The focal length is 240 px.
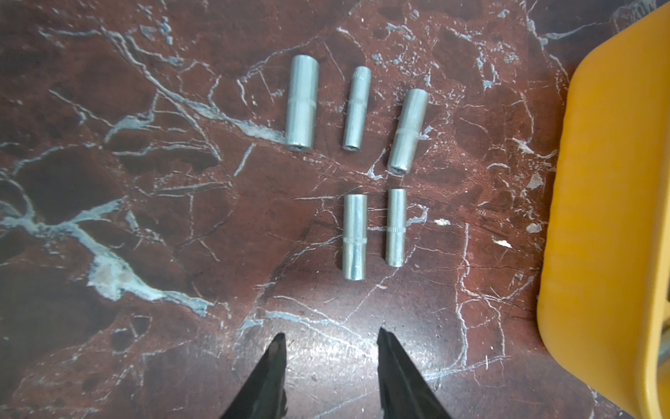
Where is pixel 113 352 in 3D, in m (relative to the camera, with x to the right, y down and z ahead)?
(-0.124, 0.075, 0.132)

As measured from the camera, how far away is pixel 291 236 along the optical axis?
14.7cm

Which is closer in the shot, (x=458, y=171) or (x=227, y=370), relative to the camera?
(x=227, y=370)

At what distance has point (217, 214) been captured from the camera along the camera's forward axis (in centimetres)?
14.1

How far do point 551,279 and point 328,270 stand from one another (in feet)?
0.496

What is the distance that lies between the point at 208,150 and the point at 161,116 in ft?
0.102

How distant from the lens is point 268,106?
14.5cm

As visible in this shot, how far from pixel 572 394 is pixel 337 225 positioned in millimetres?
217

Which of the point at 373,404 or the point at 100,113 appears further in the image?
the point at 373,404

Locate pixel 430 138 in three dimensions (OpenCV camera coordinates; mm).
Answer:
(64, -45, 162)

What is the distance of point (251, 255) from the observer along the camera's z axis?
0.144m

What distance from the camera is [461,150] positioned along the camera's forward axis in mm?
165

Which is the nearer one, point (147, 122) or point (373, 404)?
point (147, 122)

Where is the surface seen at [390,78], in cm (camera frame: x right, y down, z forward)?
(3.7, -8.1, 15.7)

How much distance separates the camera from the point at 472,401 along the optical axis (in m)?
0.168

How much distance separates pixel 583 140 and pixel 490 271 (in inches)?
3.88

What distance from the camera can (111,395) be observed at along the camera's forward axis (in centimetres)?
13.2

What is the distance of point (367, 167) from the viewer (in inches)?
6.10

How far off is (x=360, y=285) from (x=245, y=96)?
13.1 cm

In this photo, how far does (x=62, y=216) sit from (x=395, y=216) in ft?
0.614

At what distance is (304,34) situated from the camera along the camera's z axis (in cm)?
14.8
